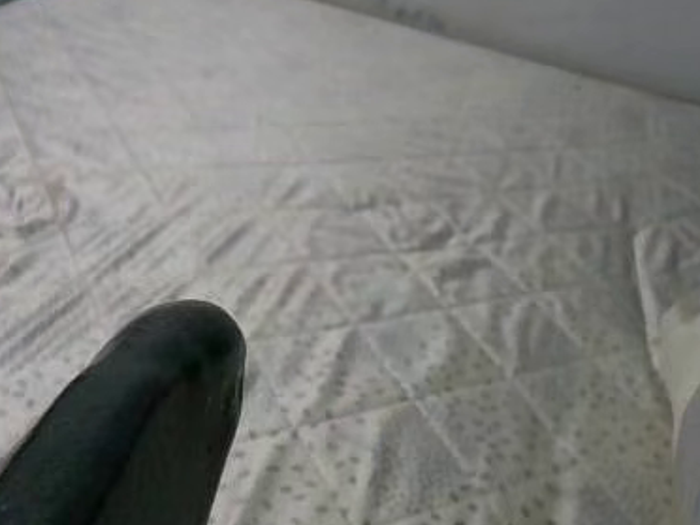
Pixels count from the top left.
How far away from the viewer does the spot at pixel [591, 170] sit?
The depth is 98.9 cm.
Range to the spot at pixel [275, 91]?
105.0 cm.
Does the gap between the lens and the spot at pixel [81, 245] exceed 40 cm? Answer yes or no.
Yes
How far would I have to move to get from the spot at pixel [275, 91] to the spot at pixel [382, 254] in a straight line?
Close to 38.9 cm.
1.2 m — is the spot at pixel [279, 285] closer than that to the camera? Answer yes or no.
Yes
